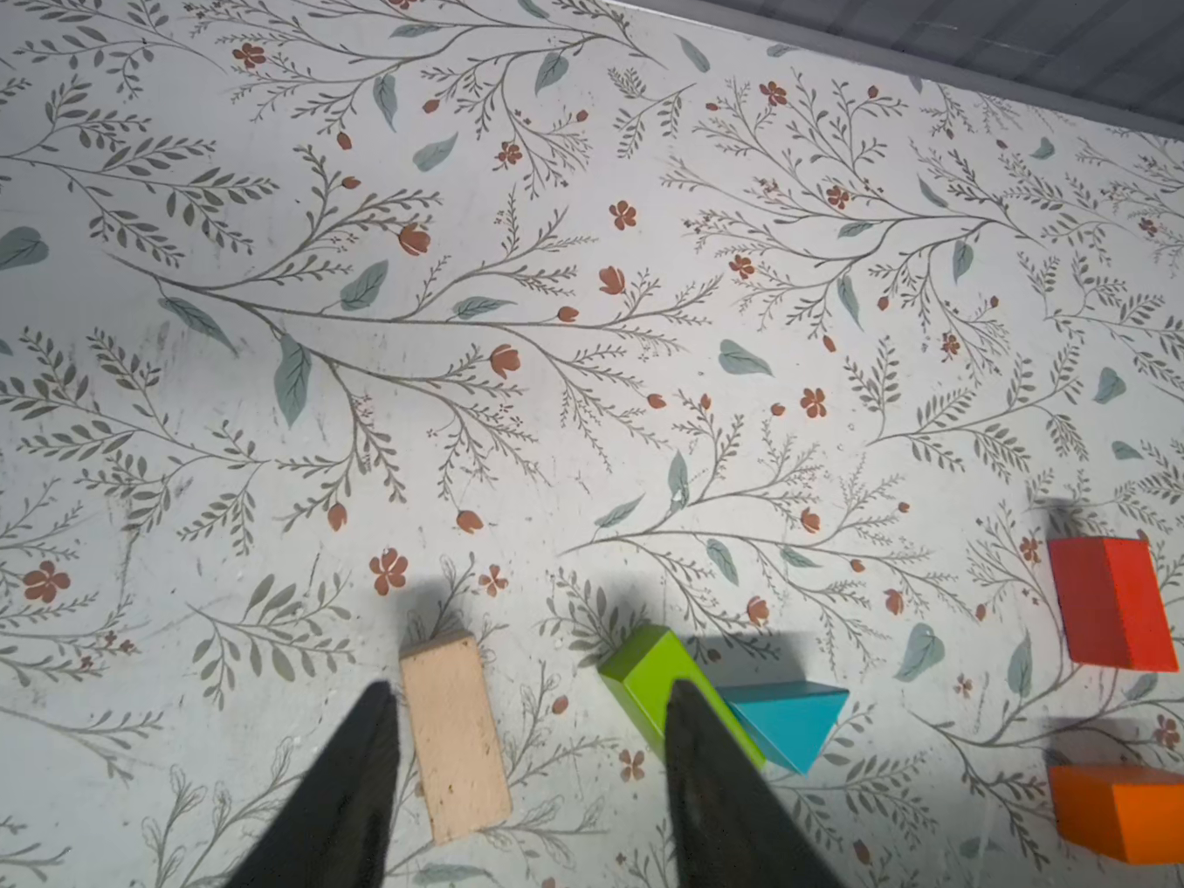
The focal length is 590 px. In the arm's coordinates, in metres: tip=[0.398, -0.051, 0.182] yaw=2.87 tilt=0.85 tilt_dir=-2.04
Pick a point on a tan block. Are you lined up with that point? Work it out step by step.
Tan block: at (456, 739)
Spot straight below the gripper: (448, 653)
Error right in the image ≈ 0.003 m
Error up in the image ≈ -0.026 m
Image right, in the arm's axes = (cos(yaw), sin(yaw)) = (cos(2.87), sin(2.87)) = (-0.963, 0.268)
Image up, in the arm's axes = (-sin(yaw), cos(yaw)) = (-0.268, -0.963)
Move = error right · image right + error up · image up = 0.003 · (-0.963, 0.268) + (-0.026) · (-0.268, -0.963) = (0.004, 0.026) m
New position = tip + move = (0.398, -0.051) + (0.004, 0.026) = (0.402, -0.025) m
Distance to move = √(0.004² + 0.026²) = 0.026 m
Lined up (within 0.02 m)? 0.026 ≥ 0.02, so no
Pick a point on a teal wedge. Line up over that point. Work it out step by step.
Teal wedge: at (787, 719)
Spot straight below the gripper: (448, 653)
Error right in the image ≈ 0.137 m
Error up in the image ≈ -0.025 m
Image right, in the arm's axes = (cos(yaw), sin(yaw)) = (cos(2.87), sin(2.87)) = (-0.963, 0.268)
Image up, in the arm's axes = (-sin(yaw), cos(yaw)) = (-0.268, -0.963)
Move = error right · image right + error up · image up = 0.137 · (-0.963, 0.268) + (-0.025) · (-0.268, -0.963) = (-0.125, 0.061) m
New position = tip + move = (0.398, -0.051) + (-0.125, 0.061) = (0.273, 0.010) m
Distance to move = √((-0.125)² + 0.061²) = 0.139 m
Lined up already (within 0.02 m)? 0.139 ≥ 0.02, so no
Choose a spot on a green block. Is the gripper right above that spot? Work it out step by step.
Green block: at (650, 671)
Spot straight below the gripper: (448, 653)
Error right in the image ≈ 0.079 m
Error up in the image ≈ -0.007 m
Image right, in the arm's axes = (cos(yaw), sin(yaw)) = (cos(2.87), sin(2.87)) = (-0.963, 0.268)
Image up, in the arm's axes = (-sin(yaw), cos(yaw)) = (-0.268, -0.963)
Move = error right · image right + error up · image up = 0.079 · (-0.963, 0.268) + (-0.007) · (-0.268, -0.963) = (-0.074, 0.028) m
New position = tip + move = (0.398, -0.051) + (-0.074, 0.028) = (0.324, -0.023) m
Distance to move = √((-0.074)² + 0.028²) = 0.079 m
Lined up (within 0.02 m)? 0.079 ≥ 0.02, so no
